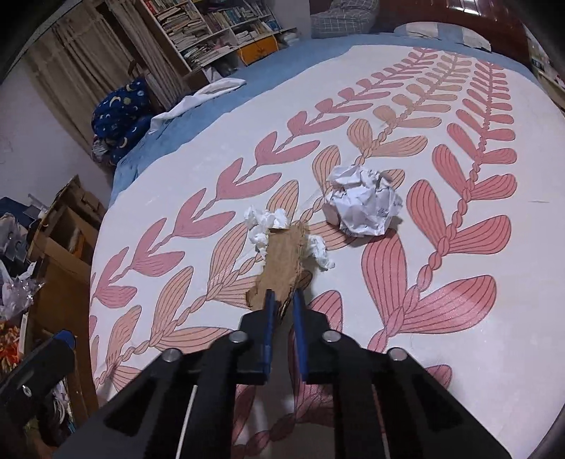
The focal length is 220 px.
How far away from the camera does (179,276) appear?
7.65 inches

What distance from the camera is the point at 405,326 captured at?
0.347 feet

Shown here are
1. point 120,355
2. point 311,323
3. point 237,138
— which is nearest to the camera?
point 311,323

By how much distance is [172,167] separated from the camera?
0.40 m

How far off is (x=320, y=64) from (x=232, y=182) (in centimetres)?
61.5

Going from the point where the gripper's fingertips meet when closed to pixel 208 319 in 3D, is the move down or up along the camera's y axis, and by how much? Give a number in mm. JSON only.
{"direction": "down", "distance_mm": 22}

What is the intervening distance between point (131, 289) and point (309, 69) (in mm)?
747

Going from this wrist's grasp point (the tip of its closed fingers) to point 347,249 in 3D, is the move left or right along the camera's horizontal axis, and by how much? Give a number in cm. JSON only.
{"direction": "right", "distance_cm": 4.8}

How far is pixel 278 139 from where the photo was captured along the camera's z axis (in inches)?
11.67

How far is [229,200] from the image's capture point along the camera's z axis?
248 mm

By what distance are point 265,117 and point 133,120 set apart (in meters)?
1.43

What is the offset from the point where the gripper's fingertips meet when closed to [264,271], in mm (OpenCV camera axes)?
(-13, -17, 12)

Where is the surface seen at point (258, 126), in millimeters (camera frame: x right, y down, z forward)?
(-44, -214, 357)

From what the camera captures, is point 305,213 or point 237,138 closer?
point 305,213

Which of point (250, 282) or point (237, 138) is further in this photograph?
point (237, 138)

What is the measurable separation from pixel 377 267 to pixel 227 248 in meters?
0.13

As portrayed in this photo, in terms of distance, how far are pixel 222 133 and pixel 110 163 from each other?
1.63 meters

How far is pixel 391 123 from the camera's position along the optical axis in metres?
0.23

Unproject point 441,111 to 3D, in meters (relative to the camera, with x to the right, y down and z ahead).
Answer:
(0.235, -0.193, 0.210)

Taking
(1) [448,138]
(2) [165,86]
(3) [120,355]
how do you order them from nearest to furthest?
(3) [120,355] → (1) [448,138] → (2) [165,86]

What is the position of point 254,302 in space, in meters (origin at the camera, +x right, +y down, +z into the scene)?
(-0.019, 0.039, 0.139)

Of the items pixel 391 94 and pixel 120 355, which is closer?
pixel 120 355

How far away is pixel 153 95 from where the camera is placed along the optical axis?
1163mm

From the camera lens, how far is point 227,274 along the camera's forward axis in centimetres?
18.0

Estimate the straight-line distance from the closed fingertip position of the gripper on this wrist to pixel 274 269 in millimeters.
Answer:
22

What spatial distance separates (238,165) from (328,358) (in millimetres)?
282

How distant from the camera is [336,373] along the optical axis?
0.202ft
